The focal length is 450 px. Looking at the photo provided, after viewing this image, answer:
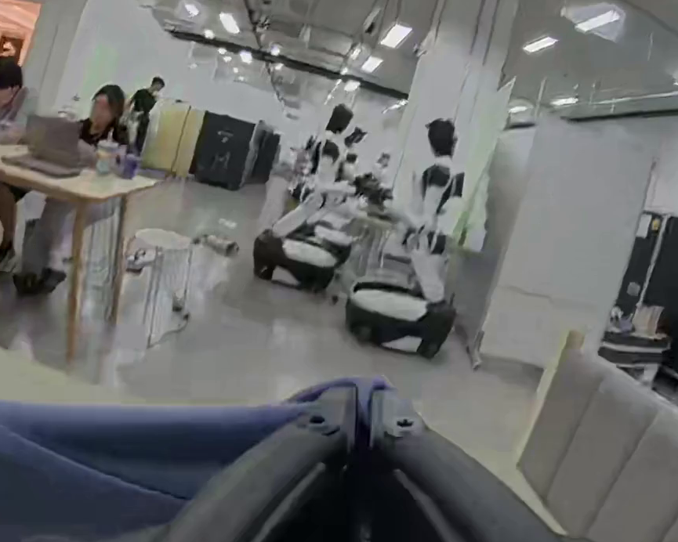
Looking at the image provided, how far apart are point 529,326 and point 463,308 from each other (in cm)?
58.5

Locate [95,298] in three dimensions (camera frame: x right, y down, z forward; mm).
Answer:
(-1401, 200, 2353)

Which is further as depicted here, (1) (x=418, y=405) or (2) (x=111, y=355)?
(1) (x=418, y=405)

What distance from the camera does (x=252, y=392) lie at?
203.1cm

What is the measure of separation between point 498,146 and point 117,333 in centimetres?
313.5

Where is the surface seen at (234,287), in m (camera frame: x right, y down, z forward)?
(-0.777, 0.131, 3.295)

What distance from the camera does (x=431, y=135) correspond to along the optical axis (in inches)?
108.77

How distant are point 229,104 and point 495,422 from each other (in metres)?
6.834

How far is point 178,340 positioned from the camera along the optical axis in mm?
2271

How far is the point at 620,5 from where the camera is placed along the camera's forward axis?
536.6 centimetres

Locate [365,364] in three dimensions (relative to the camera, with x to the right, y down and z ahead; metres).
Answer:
(0.153, 0.559, 2.630)

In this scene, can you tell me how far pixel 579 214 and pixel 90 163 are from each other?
2.962m

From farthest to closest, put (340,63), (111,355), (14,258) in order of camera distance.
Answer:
(340,63)
(14,258)
(111,355)

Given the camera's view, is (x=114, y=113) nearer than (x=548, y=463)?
No

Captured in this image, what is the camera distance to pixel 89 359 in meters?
1.807

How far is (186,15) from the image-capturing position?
23.116ft

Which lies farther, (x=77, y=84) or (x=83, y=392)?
(x=77, y=84)

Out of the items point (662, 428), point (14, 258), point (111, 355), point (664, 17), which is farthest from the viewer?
point (664, 17)

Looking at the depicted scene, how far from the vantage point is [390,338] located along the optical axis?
110.96 inches

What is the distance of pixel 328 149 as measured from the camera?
340.5cm

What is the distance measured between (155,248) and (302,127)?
18.741 ft

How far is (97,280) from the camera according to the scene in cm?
260.2

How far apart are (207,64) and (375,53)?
308.5cm
